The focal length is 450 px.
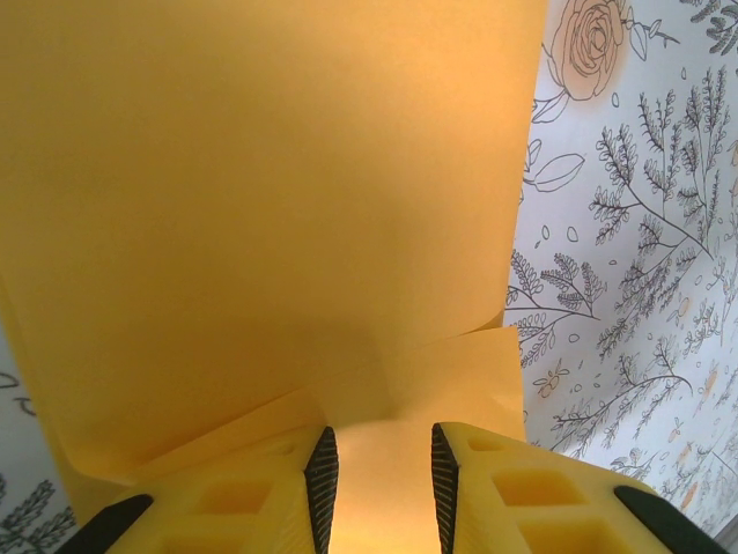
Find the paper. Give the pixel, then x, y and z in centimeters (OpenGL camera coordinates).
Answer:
(265,207), at (-1.6, 1.1, -7.2)

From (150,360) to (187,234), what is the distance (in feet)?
0.066

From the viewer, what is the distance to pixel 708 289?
0.205 metres

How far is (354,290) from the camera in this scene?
3.41 inches

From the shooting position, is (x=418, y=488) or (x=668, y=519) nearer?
(x=668, y=519)

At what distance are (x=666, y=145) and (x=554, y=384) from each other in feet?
0.279

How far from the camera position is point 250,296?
0.245ft

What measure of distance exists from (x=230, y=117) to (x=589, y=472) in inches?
2.93

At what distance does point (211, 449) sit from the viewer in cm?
7.9

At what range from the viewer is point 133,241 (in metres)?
0.062

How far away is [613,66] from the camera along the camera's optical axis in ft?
0.374

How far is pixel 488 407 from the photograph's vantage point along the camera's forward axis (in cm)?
12.3

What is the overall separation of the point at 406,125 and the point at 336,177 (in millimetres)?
17

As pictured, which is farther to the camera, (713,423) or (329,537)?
(713,423)

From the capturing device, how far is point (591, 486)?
2.47 inches

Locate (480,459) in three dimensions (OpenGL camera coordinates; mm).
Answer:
(18, -29, -72)

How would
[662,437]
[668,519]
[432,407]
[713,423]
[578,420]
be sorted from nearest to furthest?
[668,519] → [432,407] → [578,420] → [662,437] → [713,423]

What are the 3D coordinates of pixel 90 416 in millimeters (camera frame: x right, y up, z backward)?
(-41, -20, -66)
